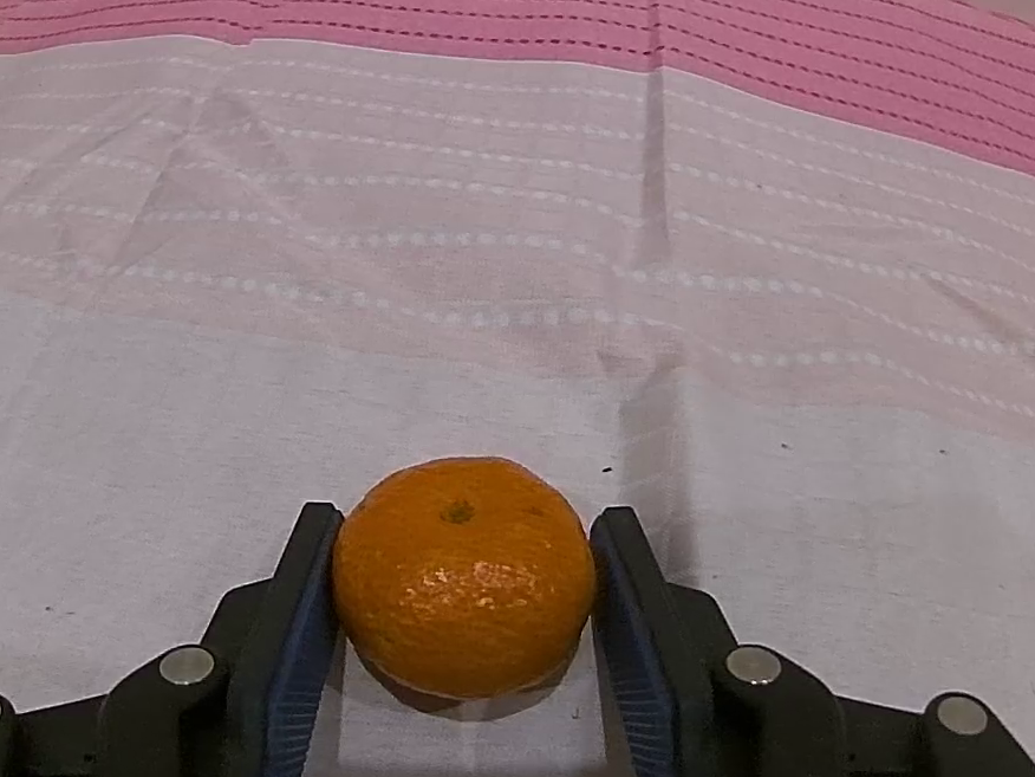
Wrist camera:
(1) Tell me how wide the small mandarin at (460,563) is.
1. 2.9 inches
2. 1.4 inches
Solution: 2
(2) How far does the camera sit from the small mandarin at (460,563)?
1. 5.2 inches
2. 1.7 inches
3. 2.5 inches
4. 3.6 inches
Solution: 4
